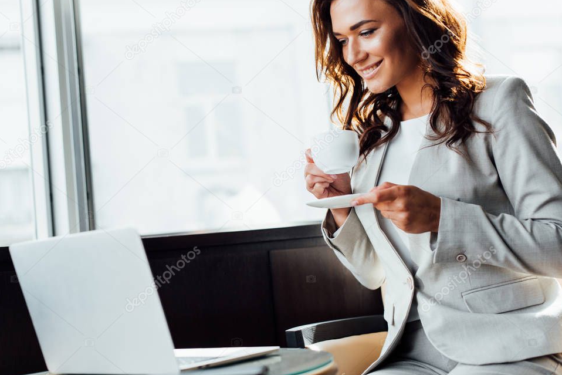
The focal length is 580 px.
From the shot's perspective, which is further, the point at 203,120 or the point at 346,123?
the point at 203,120

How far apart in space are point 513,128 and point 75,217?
147cm

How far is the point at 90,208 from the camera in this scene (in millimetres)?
2088

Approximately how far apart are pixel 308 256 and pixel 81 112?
97 centimetres

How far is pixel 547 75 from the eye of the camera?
96.5 inches

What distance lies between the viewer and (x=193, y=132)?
2188mm

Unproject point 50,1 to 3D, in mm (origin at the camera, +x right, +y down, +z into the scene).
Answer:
(-813, -656, 2038)

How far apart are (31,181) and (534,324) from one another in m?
1.64

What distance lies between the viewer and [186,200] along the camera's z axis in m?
2.17

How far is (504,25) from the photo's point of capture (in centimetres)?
245

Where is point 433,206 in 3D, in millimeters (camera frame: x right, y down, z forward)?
(328, 42, 1243)

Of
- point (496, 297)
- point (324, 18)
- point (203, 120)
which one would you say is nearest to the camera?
point (496, 297)

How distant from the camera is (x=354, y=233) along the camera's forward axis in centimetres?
158

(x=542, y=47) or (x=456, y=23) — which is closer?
(x=456, y=23)

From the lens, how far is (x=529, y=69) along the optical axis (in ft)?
8.01

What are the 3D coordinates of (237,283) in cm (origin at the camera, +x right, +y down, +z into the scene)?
(-15, 33, 199)

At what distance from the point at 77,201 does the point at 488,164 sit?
55.2 inches

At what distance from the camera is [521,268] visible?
1238mm

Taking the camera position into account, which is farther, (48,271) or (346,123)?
(346,123)

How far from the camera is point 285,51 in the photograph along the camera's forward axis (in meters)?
2.31

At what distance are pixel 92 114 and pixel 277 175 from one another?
72 cm

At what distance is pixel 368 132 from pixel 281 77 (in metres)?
0.79

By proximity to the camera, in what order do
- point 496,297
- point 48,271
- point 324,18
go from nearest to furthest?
point 48,271, point 496,297, point 324,18
